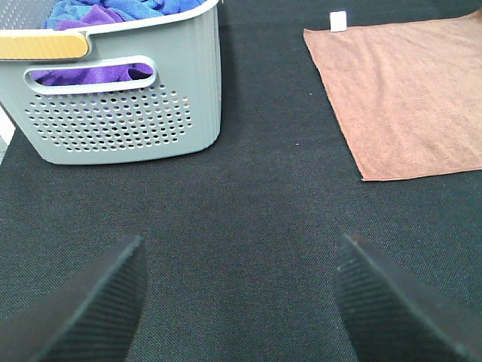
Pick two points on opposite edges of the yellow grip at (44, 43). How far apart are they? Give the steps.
True span ~ 2.6 cm
Edges: (44, 29), (44, 59)
Apparent span = 59 - 29 = 30 px
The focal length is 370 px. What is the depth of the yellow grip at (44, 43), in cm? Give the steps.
Distance = focal length * true span / apparent span = 370 * 2.6 / 30 = 32.1 cm
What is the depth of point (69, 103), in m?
0.382
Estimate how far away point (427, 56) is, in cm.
60.7
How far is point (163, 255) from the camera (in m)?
0.389
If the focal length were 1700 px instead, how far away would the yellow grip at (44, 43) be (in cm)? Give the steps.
Distance = focal length * true span / apparent span = 1700 * 2.6 / 30 = 147.3 cm
